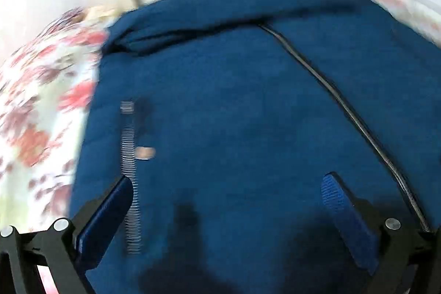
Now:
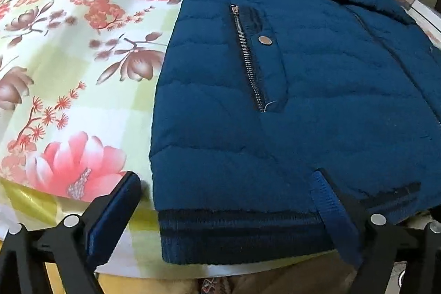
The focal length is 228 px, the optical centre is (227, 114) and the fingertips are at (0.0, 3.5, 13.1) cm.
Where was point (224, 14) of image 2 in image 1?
[116, 122]
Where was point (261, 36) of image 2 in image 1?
[140, 148]
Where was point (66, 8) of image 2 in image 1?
[4, 153]
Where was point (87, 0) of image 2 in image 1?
[17, 138]
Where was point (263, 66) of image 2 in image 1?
[137, 194]
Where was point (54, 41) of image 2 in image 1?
[3, 193]
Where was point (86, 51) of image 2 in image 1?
[26, 194]
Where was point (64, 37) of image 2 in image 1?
[9, 187]
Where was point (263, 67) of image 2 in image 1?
[137, 196]
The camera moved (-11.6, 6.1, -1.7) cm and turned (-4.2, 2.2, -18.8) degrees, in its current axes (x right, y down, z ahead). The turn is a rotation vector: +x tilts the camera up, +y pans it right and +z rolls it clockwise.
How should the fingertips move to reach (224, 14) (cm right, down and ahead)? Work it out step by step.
Match in image 1: (116, 122)
Lens distortion: too large to triangulate
Depth by eye: about 22.8 cm
Right of the camera: about -0.4 cm
Down from the camera: about -10.7 cm
Offset = (right, down, depth) - fingertips = (-0.4, -10.7, 22.8) - (0.0, 3.5, 13.1) = (-0.4, -14.2, 9.7) cm
Between the fingers? no
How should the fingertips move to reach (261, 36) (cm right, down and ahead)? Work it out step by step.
Match in image 1: (140, 148)
Lens distortion: small
With the camera's turn undone = (140, 148) rotated by (4.2, -2.2, 18.8) degrees = (127, 100)
Shift in x = 127 - 261 = -134 px
Pixels from centre = 127 - 227 = -100 px
Depth = (focal length * move right - pixels from centre * move ahead) / shift = (228 * (-11.6) - (-100) * (-1.7)) / (-134) = (-2644.8 - 170) / (-134) = -2814.8 / (-134) = 21.0 cm
Right of the camera: about 3.2 cm
Down from the camera: about -7.5 cm
Offset = (right, down, depth) - fingertips = (3.2, -7.5, 21.0) - (0.0, 3.5, 13.1) = (3.2, -11.0, 7.9) cm
Between the fingers? no
